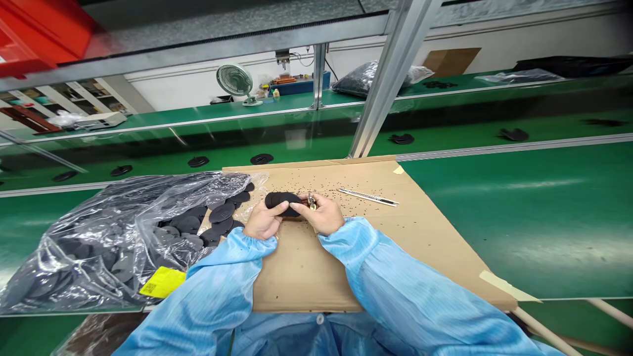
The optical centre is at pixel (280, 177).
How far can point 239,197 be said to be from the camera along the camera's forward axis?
1.462 ft

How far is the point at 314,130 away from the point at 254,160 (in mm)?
685

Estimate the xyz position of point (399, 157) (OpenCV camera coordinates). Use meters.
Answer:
(0.350, -0.078, 0.458)

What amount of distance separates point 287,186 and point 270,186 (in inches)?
1.99

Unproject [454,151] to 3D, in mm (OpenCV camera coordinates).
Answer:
(518, -99, 461)

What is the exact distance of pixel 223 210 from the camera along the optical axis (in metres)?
0.41

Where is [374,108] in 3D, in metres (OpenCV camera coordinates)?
(0.203, -0.196, 0.336)

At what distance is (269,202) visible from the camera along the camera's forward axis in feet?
1.11

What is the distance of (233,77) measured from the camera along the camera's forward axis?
939mm

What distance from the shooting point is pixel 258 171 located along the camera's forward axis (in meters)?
0.50

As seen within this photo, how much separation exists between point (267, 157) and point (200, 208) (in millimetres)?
320

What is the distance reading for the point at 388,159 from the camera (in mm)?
465

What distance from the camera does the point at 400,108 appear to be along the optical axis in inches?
42.01

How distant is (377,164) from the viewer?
468mm

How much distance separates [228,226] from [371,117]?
47.9cm

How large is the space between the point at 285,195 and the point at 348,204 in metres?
0.18

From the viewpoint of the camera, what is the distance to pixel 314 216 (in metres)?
0.28
